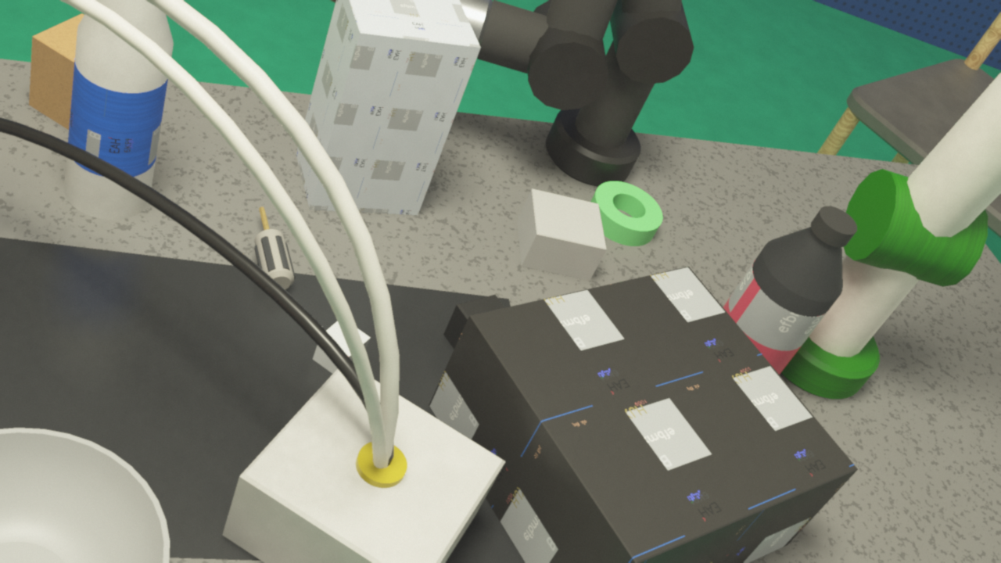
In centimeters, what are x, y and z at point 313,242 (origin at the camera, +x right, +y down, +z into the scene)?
(-8.5, -1.8, 49.7)

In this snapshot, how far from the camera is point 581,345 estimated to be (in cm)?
72.1

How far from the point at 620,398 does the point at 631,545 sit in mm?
109

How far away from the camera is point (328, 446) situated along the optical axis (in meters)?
0.637

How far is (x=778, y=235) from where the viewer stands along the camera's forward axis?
3.494 feet

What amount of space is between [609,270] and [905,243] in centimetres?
24.4

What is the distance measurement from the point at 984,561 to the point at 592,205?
0.415m

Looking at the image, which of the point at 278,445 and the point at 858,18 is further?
the point at 858,18

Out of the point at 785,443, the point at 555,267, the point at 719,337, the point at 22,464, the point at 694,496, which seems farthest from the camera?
the point at 555,267

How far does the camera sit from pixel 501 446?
702 millimetres

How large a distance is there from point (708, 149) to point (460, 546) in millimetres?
586

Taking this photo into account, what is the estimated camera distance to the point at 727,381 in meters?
0.743

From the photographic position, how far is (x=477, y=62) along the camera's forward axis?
2.357 metres

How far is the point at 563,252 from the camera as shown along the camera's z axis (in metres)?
0.897

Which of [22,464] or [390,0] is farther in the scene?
[390,0]

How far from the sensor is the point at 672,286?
796mm

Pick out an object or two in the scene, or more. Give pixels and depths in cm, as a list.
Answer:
- bottle (792, 286): 80.3 cm

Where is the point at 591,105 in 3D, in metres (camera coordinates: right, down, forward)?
(0.082, -0.159, 0.992)
